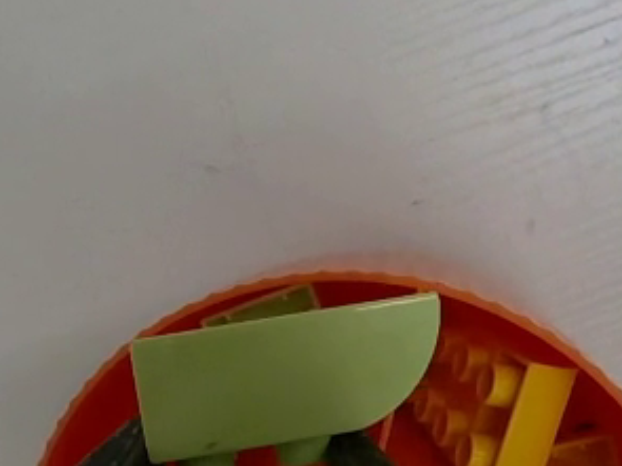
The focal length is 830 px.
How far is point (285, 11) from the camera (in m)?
0.249
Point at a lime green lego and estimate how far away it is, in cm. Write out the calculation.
Position in the image: (313, 376)
Endpoints: (142, 412), (425, 368)
Apparent size = sqrt((425 - 142)^2 + (412 - 368)^2) = 286 px
Actual size: about 4.5 cm
Depth = focal length * actual size / apparent size = 830 * 4.5 / 286 = 13.1 cm
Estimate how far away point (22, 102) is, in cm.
27.0
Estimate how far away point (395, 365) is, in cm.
12.9
